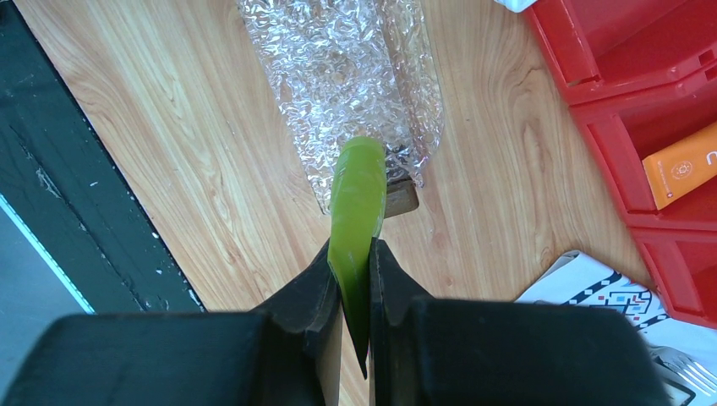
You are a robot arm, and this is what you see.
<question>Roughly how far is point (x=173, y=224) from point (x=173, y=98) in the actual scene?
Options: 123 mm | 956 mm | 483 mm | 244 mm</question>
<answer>123 mm</answer>
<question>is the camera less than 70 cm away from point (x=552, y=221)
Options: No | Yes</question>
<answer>Yes</answer>
